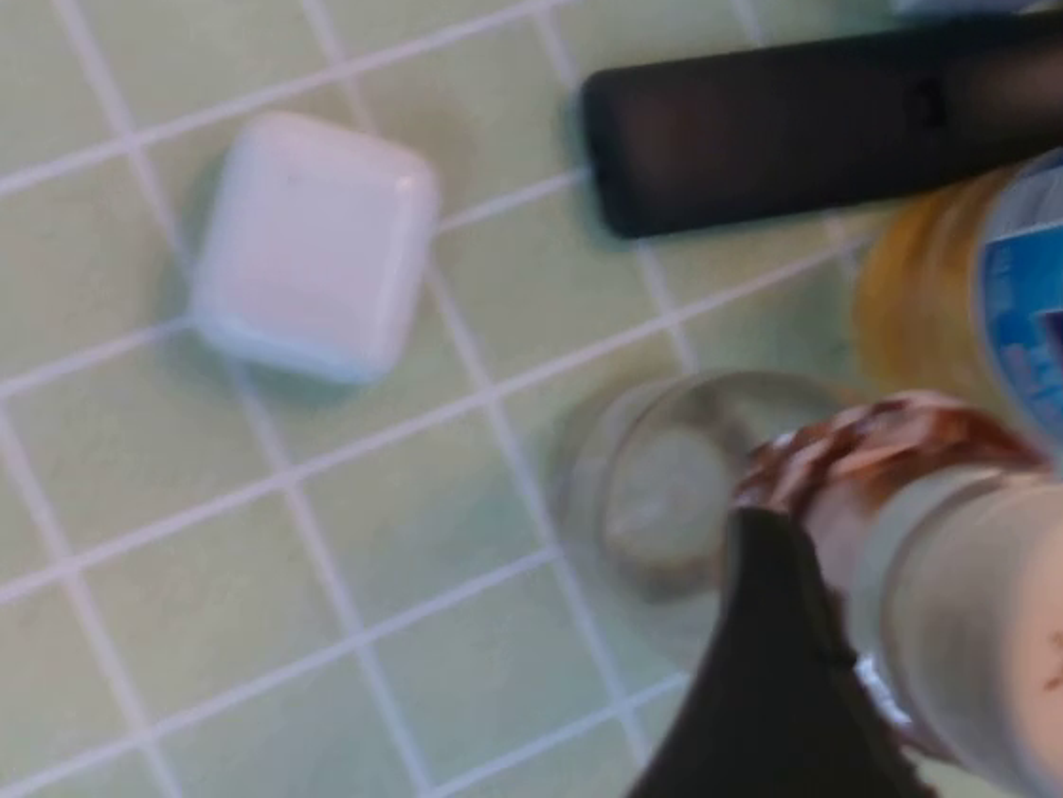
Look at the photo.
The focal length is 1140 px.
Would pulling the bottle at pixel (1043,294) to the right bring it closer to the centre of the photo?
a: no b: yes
a
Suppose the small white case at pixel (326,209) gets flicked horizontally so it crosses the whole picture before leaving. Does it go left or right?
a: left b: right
b
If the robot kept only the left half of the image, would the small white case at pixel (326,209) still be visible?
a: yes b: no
a
